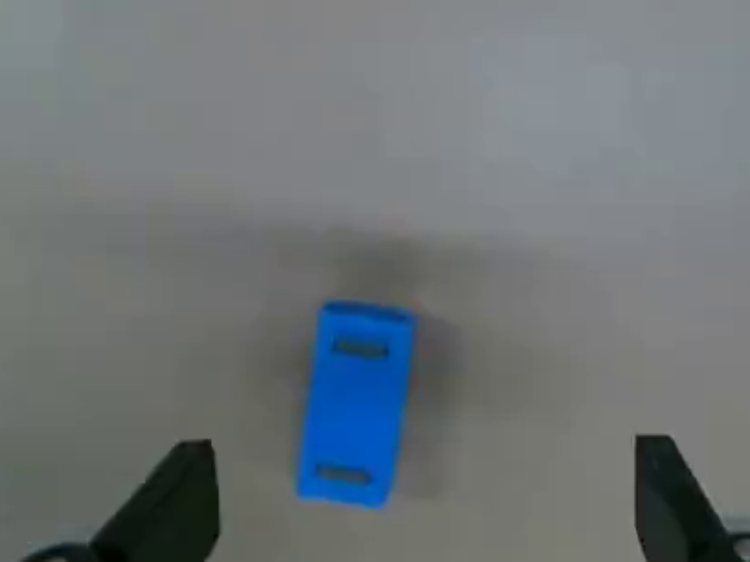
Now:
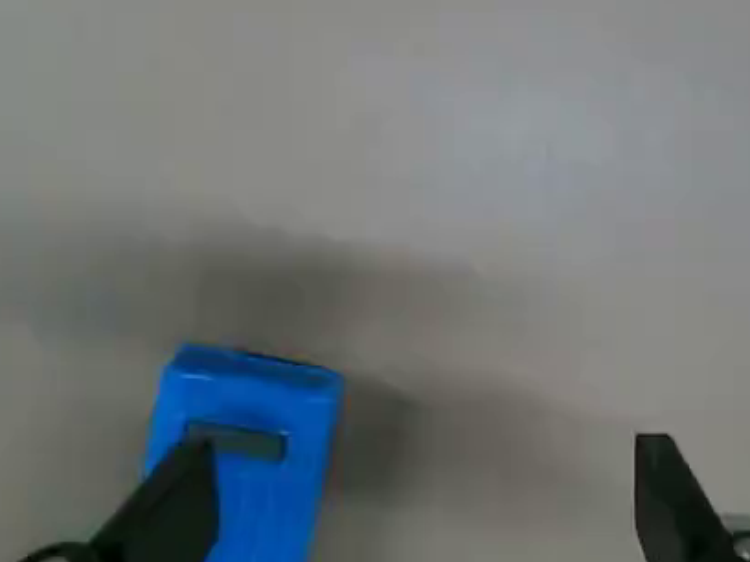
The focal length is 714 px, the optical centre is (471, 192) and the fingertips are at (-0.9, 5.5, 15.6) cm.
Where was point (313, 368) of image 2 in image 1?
[402, 311]
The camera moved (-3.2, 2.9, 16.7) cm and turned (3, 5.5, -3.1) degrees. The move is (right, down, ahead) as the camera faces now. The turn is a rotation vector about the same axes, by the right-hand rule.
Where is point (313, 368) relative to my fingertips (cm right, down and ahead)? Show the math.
Match in image 1: (402, 311)
Lens distortion: small
Corrected for the turn = (402, 311) rotated by (-3, -5.5, 3.1) degrees = (323, 346)
Shift in y = 346 − 368 = -22 px
Pixels from centre = 346 − 192 = 154 px
Depth = (focal length × move down − pixels from centre × move ahead) ÷ shift = (714 × 2.9 − 154 × 16.7) ÷ (-22) = (2070.6 − 2571.8) ÷ (-22) = -501.2 ÷ (-22) = 22.8 cm
Right of the camera = (x − centre x) × depth ÷ focal length = (313 − 471) × 22.8 ÷ 714 = -5.0 cm
Down from the camera = (y − centre y) × depth ÷ focal length = (368 − 192) × 22.8 ÷ 714 = 5.6 cm
Offset = (right, down, depth) − fingertips = (-5.0, 5.6, 22.8) − (-0.9, 5.5, 15.6) = (-4.1, 0.1, 7.2) cm
Would the fingertips close on that exact spot? no
